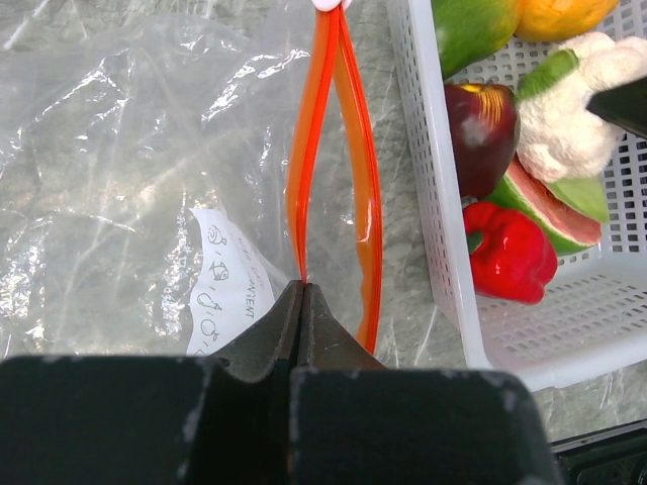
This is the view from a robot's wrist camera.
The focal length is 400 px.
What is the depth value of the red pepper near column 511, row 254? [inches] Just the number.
11.2
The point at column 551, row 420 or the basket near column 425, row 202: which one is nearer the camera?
basket near column 425, row 202
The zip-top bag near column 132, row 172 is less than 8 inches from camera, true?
no
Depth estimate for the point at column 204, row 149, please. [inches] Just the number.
11.8
